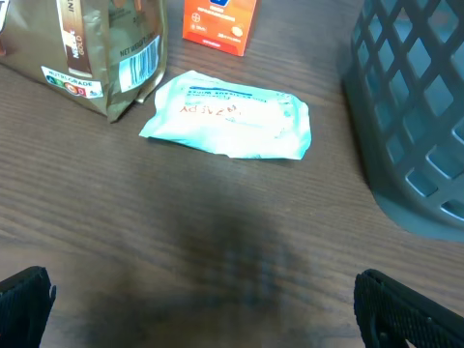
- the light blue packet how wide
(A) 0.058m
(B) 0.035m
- (A)
